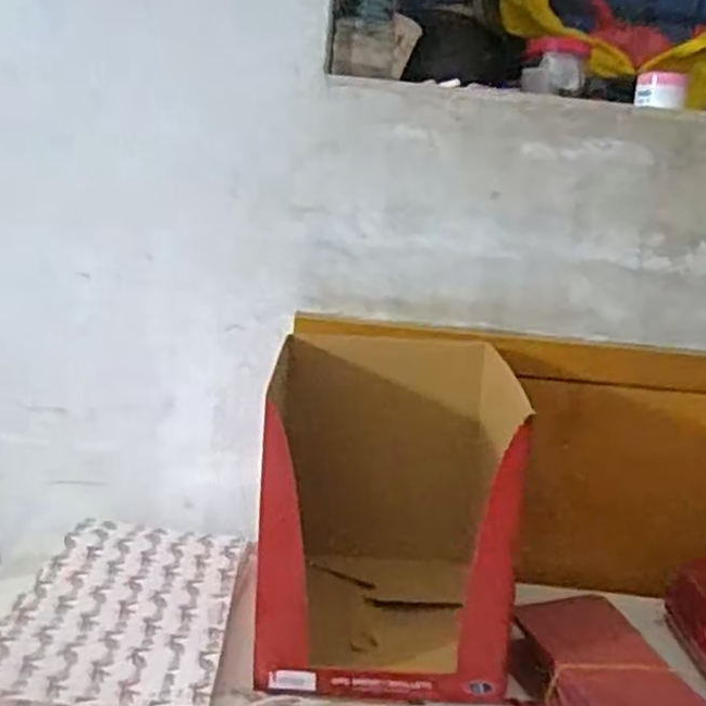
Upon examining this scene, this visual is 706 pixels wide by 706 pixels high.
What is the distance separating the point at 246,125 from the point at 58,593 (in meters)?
0.468

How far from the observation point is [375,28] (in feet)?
2.791

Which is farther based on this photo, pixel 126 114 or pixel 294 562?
pixel 126 114

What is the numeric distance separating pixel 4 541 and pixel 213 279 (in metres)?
0.370

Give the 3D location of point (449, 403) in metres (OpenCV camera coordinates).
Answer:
(0.100, 0.051, 0.842)

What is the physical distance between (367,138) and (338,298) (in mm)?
165

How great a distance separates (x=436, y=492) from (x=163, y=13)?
551 millimetres

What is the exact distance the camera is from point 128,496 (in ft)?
2.972

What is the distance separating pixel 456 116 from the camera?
810mm

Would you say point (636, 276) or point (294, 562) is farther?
point (636, 276)

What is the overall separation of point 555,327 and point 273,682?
432 mm

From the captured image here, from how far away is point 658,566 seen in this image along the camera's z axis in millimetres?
879

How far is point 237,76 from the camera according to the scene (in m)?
0.782

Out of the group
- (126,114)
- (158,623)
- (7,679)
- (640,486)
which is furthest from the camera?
(640,486)

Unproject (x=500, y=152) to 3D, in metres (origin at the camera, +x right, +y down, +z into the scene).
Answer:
(0.149, -0.202, 0.808)

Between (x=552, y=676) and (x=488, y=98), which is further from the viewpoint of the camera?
(x=488, y=98)

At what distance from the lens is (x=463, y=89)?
0.834 meters

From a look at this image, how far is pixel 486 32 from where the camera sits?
1.130 metres

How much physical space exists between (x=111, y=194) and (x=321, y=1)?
0.284m

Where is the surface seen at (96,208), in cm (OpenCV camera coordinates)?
(-26.0, -14.7, 81.8)

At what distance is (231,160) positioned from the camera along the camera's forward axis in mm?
804

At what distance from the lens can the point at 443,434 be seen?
2.788 feet

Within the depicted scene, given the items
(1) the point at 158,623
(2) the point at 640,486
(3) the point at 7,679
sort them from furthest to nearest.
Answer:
(2) the point at 640,486
(1) the point at 158,623
(3) the point at 7,679
